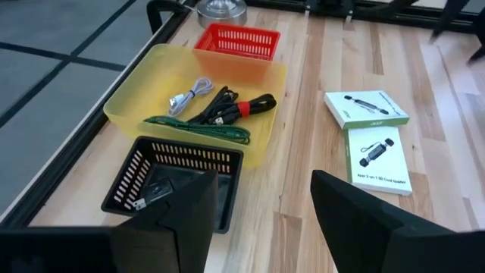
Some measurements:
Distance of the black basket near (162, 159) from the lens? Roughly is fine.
367 millimetres
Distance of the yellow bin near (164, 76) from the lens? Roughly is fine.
486 millimetres
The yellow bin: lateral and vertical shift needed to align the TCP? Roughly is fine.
left: 170 millimetres / up: 6 millimetres
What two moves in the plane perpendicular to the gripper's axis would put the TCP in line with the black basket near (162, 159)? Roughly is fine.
left: 133 millimetres / down: 99 millimetres
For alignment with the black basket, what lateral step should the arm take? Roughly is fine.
left: 133 millimetres
